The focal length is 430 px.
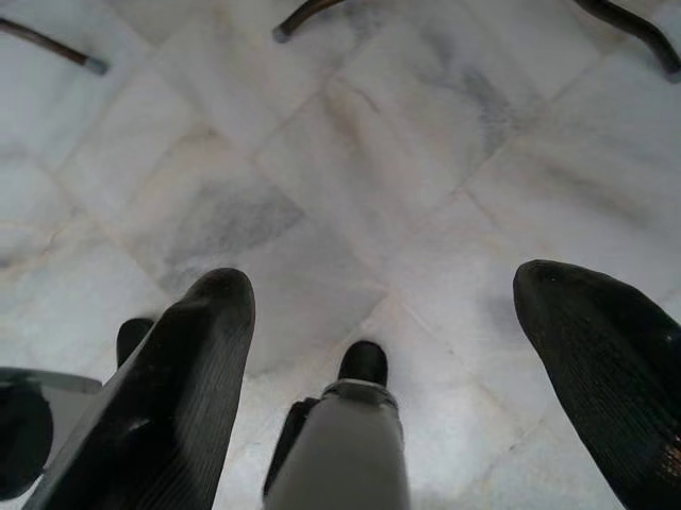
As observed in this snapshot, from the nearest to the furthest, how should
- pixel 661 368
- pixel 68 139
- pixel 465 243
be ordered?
pixel 661 368 → pixel 465 243 → pixel 68 139

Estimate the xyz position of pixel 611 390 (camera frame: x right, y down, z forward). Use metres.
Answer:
(0.044, 0.023, 0.068)

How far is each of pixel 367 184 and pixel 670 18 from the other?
52.3 centimetres

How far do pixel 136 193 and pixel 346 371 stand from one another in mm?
448

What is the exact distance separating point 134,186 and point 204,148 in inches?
5.27

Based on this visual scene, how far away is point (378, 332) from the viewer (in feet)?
2.11

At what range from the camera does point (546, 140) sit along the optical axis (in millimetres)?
640

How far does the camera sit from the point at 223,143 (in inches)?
27.90

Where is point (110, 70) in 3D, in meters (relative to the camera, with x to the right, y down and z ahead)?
(-0.403, -0.317, 0.754)

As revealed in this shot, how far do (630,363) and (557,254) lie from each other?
61.9cm

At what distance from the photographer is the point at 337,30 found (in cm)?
71.6

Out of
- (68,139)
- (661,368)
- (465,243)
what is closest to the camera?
(661,368)

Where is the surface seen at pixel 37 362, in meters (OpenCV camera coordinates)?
(-0.486, 0.182, 0.691)

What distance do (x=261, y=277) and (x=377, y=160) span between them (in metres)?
0.26

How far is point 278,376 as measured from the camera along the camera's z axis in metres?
0.65

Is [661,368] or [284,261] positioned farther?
[284,261]

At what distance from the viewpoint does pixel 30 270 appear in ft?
2.35

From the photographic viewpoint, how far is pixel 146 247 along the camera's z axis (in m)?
0.70

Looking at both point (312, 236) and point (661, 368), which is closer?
point (661, 368)

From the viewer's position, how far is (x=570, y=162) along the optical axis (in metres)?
0.63

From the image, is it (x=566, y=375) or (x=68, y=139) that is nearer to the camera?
(x=566, y=375)

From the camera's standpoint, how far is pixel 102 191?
28.30 inches

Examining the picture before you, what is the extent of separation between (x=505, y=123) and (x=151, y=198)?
577 mm
